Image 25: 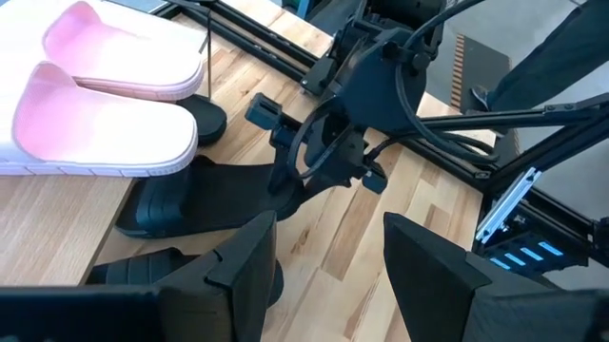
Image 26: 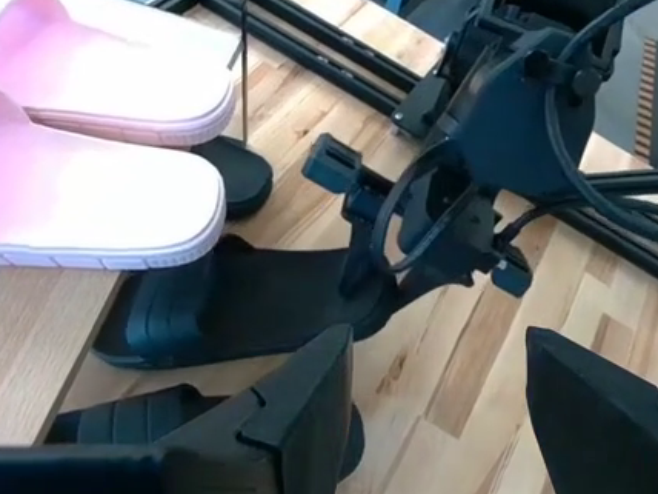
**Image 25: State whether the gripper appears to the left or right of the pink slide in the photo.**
right

